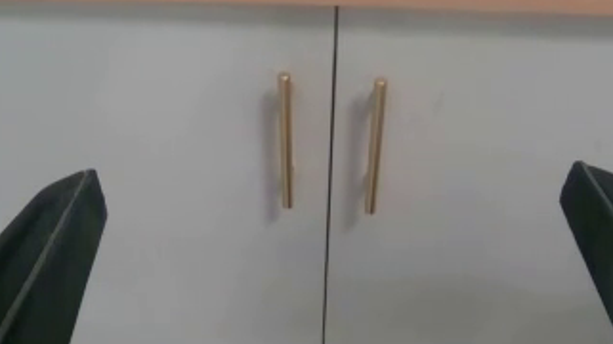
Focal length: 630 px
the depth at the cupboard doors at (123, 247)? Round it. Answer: 72 centimetres.
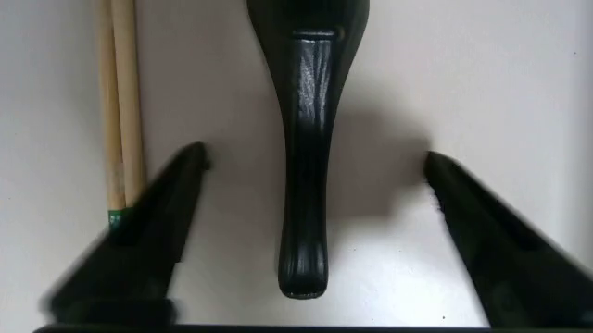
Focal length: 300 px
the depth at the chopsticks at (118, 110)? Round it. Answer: 12 centimetres.
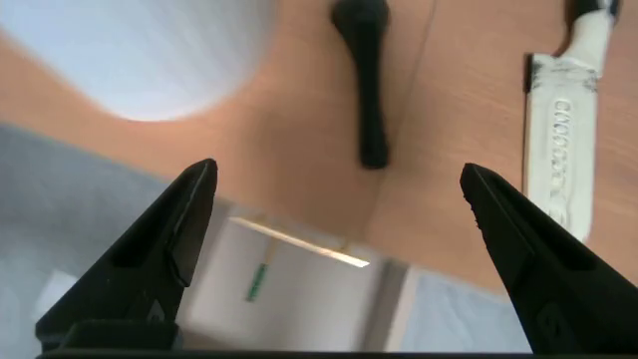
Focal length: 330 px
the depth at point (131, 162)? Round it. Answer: 25 centimetres.
